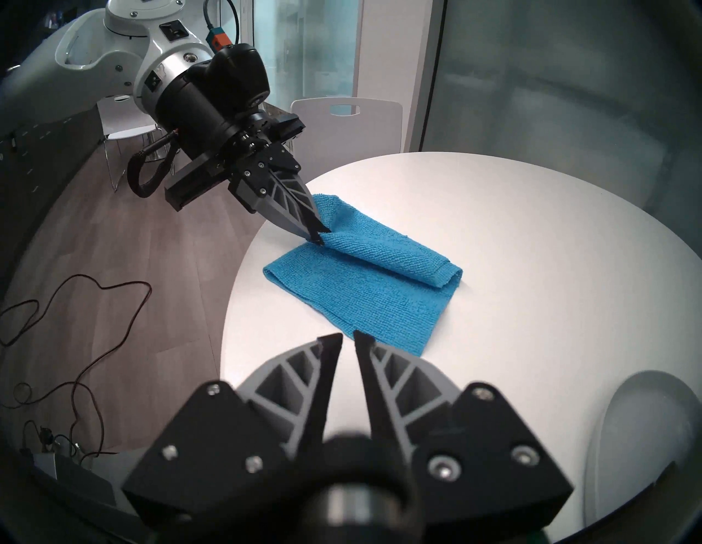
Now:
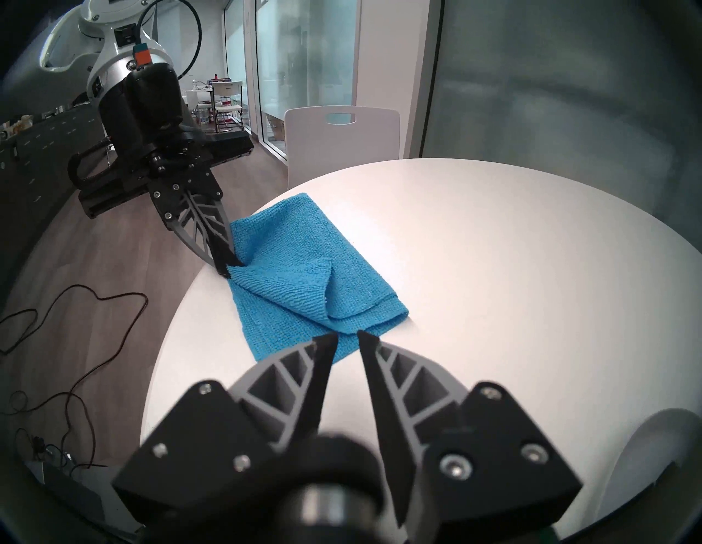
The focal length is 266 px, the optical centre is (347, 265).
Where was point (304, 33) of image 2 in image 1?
[301, 20]
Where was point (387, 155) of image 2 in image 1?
[390, 148]
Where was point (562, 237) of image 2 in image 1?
[556, 230]
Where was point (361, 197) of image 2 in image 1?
[374, 190]
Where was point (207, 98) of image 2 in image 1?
hidden
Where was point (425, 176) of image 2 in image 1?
[430, 170]
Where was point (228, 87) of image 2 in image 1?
hidden
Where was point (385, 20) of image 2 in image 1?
[388, 11]
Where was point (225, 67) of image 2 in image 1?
hidden
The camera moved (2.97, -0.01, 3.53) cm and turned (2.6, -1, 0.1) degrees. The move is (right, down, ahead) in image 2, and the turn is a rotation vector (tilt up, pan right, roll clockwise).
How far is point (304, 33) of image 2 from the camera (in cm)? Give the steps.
In image 1: (301, 20)
Lens distortion: too large to triangulate
Depth: about 194.5 cm
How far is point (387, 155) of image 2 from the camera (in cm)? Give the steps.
In image 1: (390, 148)
Lens distortion: small
With the camera's turn undone = (390, 148) rotated by (-2.6, 1, -0.1) degrees = (394, 162)
Disparity in x = 394 - 387 = 7 px, too small to triangulate
Depth: about 102.9 cm
